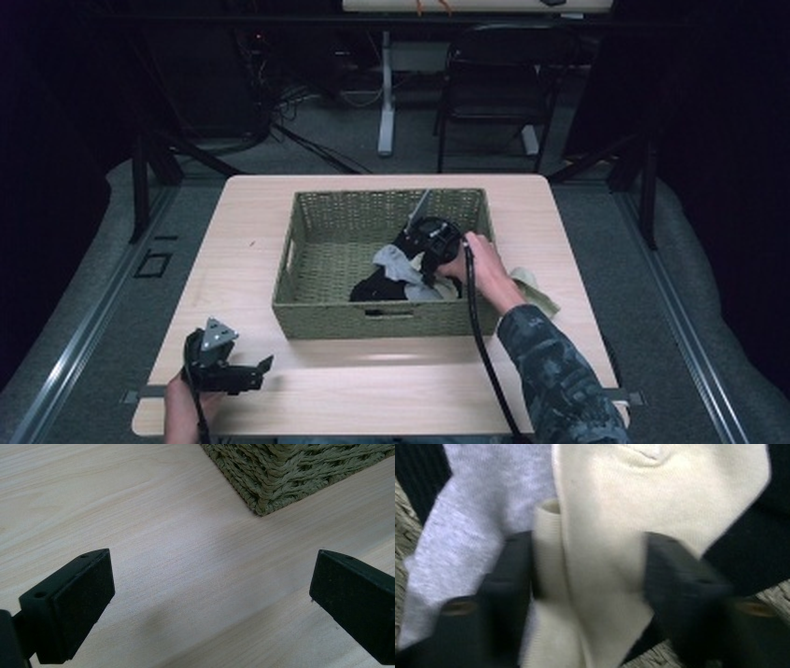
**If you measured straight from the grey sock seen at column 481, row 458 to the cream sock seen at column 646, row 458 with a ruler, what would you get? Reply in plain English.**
My estimate is 1.9 inches.

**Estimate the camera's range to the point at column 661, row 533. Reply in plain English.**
I'd estimate 3.7 inches.

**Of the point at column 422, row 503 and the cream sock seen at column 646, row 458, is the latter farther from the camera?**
No

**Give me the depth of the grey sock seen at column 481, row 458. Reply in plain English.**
3.6 inches.

